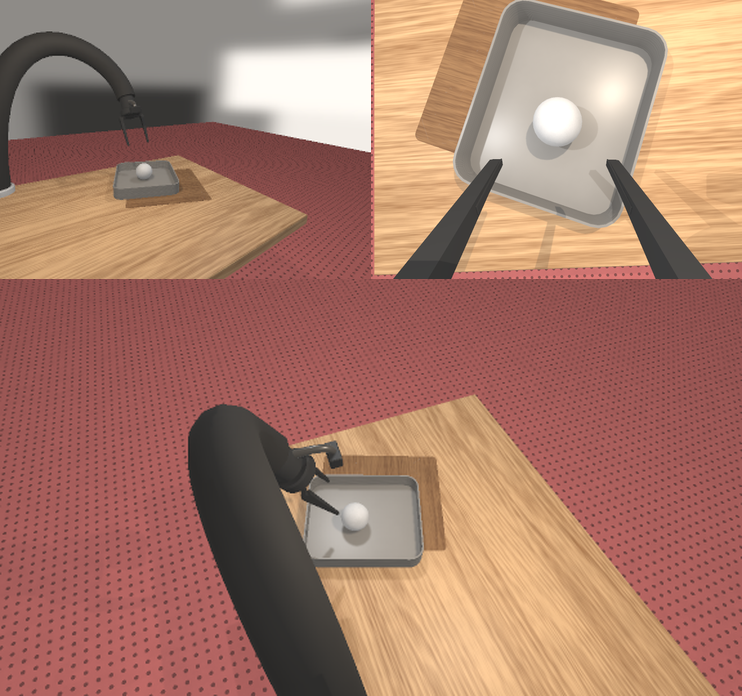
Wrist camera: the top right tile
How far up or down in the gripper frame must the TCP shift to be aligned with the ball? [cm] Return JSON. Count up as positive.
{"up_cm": 0.1}

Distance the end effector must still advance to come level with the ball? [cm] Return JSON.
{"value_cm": 7.7}

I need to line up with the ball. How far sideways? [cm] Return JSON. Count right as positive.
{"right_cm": 0.3}

